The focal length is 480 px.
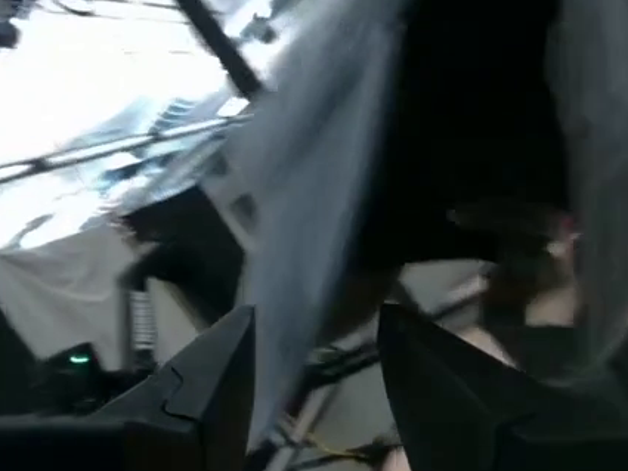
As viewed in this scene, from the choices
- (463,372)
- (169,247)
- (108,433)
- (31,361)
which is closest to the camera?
(108,433)

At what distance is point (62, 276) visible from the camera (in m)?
2.314

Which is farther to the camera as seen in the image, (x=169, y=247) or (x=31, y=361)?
(x=31, y=361)

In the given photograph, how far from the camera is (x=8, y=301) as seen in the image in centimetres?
202.8

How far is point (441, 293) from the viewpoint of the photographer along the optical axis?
0.839m

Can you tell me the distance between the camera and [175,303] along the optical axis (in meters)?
0.701

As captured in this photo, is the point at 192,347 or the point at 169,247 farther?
the point at 169,247

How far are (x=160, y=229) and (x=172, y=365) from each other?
3144mm

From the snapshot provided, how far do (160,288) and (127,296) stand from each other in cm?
6.9

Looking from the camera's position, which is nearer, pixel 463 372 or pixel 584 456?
pixel 584 456

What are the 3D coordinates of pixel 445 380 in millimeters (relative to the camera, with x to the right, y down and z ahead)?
(20, 22, 74)

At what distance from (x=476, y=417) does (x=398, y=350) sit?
2.8 cm

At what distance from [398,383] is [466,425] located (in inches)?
1.00

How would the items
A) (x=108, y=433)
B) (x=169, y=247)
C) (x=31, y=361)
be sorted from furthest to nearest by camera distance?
(x=31, y=361) > (x=169, y=247) > (x=108, y=433)

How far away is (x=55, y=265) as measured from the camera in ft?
7.617

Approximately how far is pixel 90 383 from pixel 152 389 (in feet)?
1.786

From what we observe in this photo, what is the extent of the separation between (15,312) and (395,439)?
2057mm

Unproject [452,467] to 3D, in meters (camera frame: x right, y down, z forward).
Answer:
(0.021, 0.035, 0.073)

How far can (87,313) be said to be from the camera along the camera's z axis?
231.0cm

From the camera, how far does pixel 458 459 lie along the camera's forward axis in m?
0.072

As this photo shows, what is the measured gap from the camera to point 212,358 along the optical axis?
0.076m

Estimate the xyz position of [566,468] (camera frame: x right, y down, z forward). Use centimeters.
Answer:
(2.5, 2.3, 5.0)

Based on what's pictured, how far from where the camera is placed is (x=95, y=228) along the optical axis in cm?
266.3
